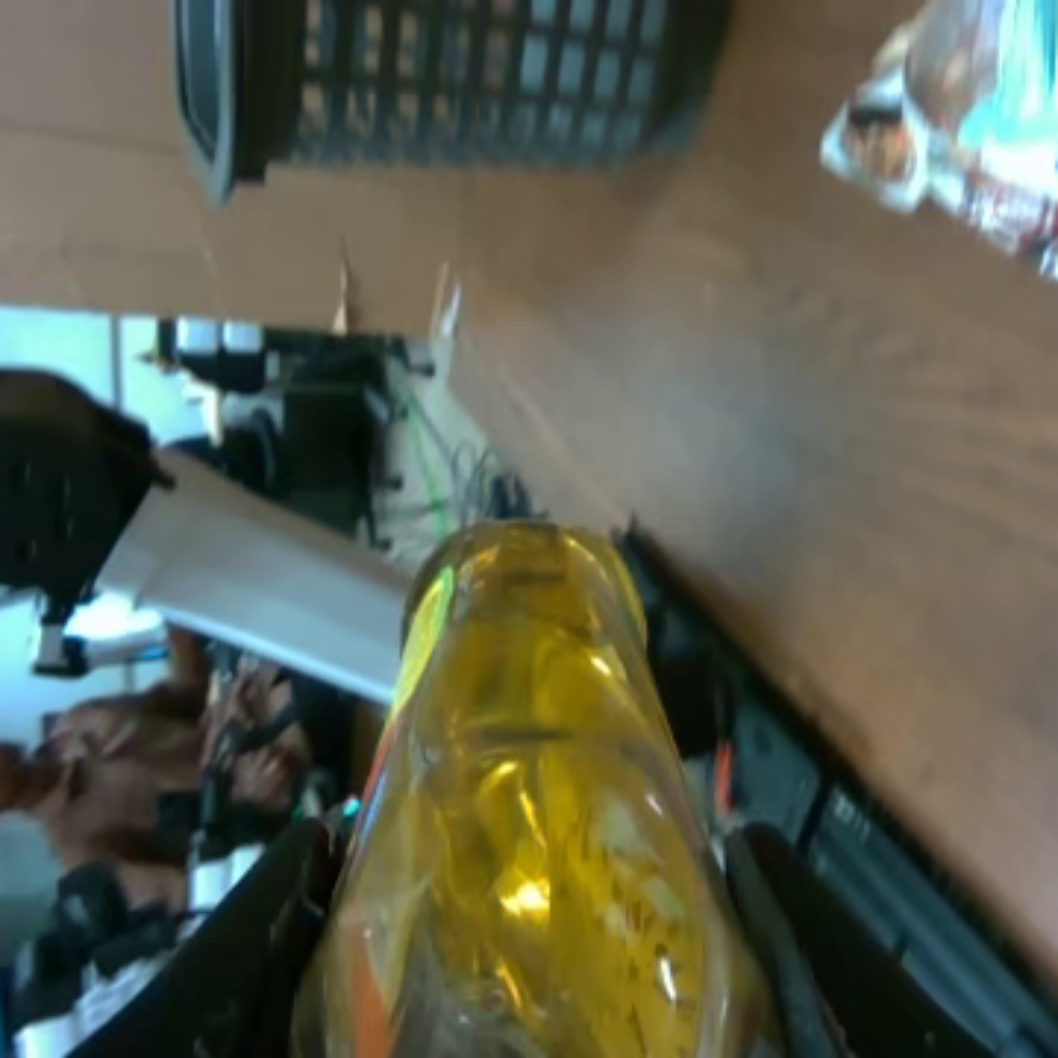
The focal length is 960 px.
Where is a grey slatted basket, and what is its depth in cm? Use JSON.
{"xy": [327, 83], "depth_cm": 49.6}
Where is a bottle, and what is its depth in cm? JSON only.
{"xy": [530, 936], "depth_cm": 8.5}
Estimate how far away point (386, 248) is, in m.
0.938
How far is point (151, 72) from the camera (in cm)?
81.8
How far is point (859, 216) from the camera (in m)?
0.462
